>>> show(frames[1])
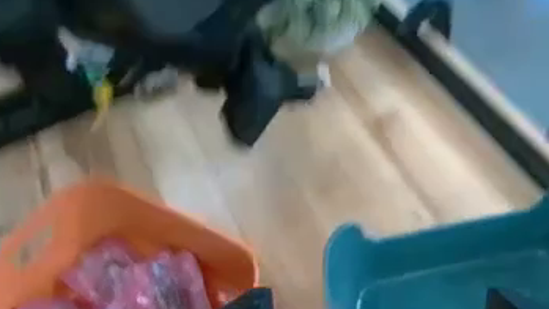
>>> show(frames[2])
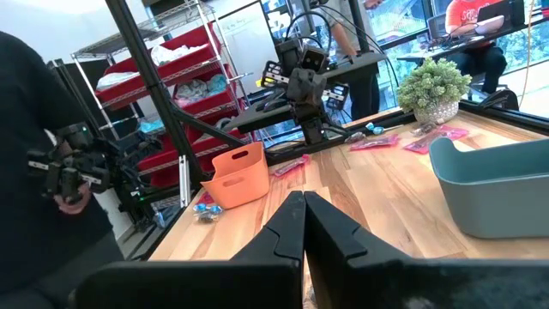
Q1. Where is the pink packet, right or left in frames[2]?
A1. right

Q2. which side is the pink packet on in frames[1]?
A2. left

